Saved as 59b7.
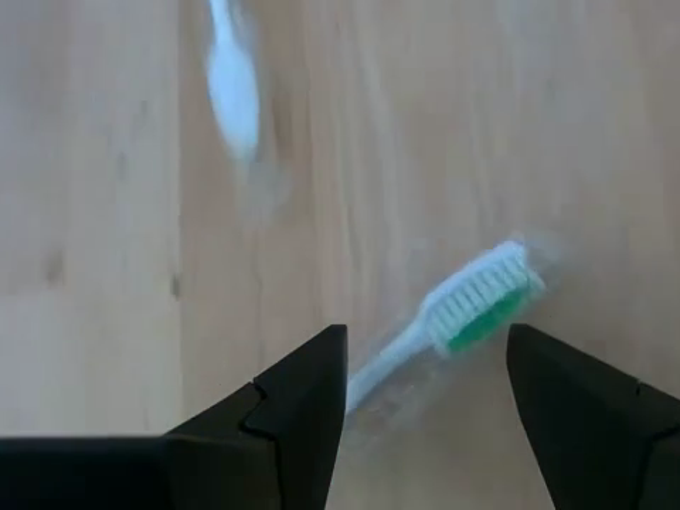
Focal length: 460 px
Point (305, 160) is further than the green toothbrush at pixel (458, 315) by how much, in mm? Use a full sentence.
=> With the green toothbrush at pixel (458, 315) set to zero depth, point (305, 160) sits at 29 millimeters.
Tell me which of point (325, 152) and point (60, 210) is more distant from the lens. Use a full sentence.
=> When point (325, 152) and point (60, 210) are compared by camera distance, the farther is point (60, 210).
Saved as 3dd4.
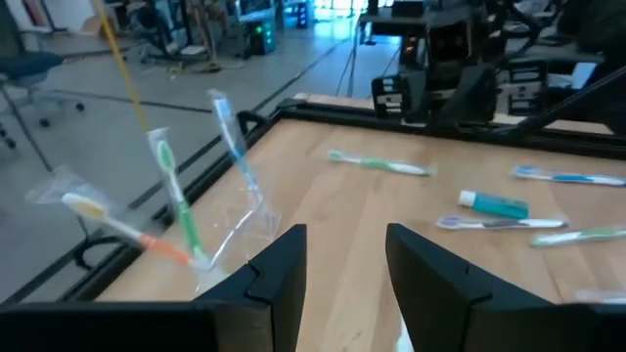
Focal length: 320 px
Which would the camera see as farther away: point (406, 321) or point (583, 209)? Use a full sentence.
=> Comparing point (406, 321) with point (583, 209), the object at greater depth is point (583, 209).
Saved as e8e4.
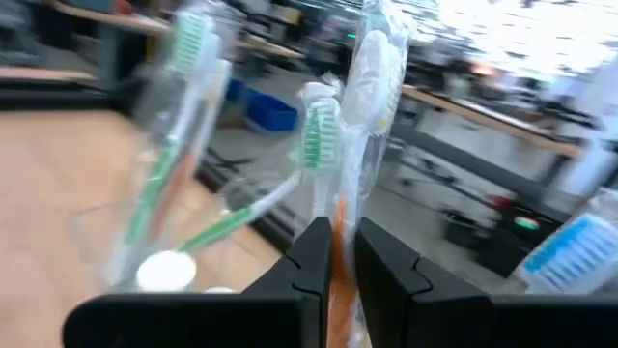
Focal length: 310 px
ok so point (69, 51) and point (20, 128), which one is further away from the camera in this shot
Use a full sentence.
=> Of the pair point (69, 51) and point (20, 128), the one farther out is point (69, 51).
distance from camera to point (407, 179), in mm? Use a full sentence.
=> The camera sees point (407, 179) at a depth of 2913 millimeters.
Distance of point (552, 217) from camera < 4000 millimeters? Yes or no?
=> Yes.
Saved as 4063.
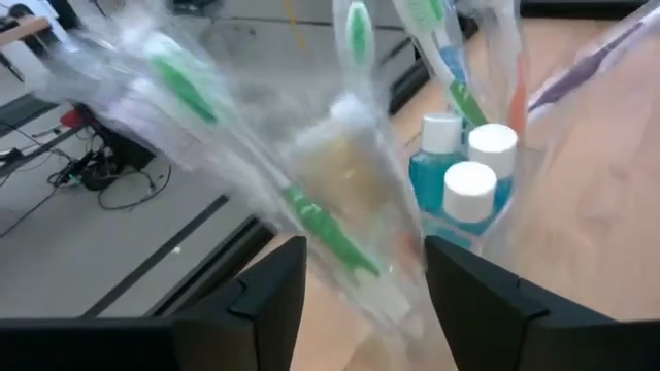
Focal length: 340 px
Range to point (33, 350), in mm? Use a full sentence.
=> From where the picture was taken, point (33, 350) is about 36 millimeters away.
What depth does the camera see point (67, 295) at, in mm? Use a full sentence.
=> Point (67, 295) is at a depth of 1454 millimeters.
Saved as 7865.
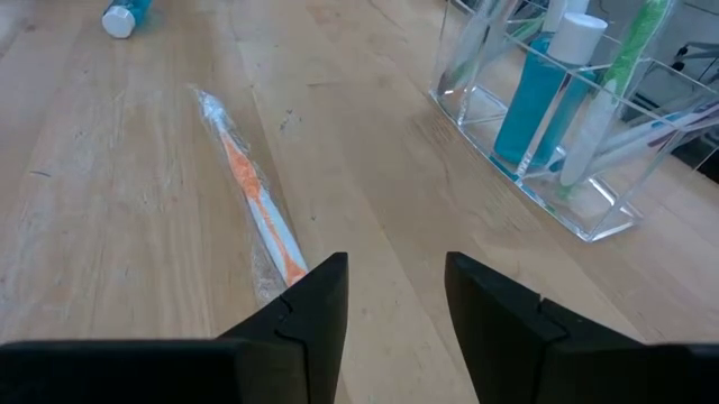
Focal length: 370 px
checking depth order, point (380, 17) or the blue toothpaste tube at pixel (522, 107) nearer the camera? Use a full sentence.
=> Comparing how far point (380, 17) and the blue toothpaste tube at pixel (522, 107) are from the camera, the nearer is the blue toothpaste tube at pixel (522, 107).
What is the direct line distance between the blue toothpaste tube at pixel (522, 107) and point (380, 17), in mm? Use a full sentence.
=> In the real scene, the blue toothpaste tube at pixel (522, 107) and point (380, 17) are separated by 290 millimeters, point to point.
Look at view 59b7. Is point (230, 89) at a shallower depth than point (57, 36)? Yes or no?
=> Yes.
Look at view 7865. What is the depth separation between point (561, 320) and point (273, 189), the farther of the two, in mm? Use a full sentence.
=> Subtracting the depth of point (561, 320) from that of point (273, 189) gives 154 millimeters.
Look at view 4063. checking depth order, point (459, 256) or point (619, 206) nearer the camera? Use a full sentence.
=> Of the two, point (459, 256) and point (619, 206), the one nearest the camera is point (459, 256).
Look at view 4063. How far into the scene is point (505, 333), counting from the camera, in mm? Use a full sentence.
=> Relative to the camera, point (505, 333) sits at a depth of 64 millimeters.
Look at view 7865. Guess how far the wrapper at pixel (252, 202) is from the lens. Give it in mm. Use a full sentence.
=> Measured from the camera, the wrapper at pixel (252, 202) is 203 millimeters away.
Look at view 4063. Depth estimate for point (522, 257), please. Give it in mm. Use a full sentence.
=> From the lens, point (522, 257) is about 214 millimeters away.
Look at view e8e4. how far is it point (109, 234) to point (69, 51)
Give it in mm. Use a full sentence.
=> Measured in 3D, the distance from point (109, 234) to point (69, 51) is 3899 millimeters.
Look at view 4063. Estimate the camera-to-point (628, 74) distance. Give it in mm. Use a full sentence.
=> The camera sees point (628, 74) at a depth of 312 millimeters.
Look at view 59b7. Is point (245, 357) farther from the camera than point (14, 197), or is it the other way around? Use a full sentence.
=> Of point (245, 357) and point (14, 197), the one farther from the camera is point (14, 197).
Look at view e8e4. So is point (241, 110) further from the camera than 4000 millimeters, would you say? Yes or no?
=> No.
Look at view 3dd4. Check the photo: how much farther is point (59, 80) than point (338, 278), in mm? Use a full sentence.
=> The depth gap between point (338, 278) and the farther point (59, 80) is 3352 millimeters.
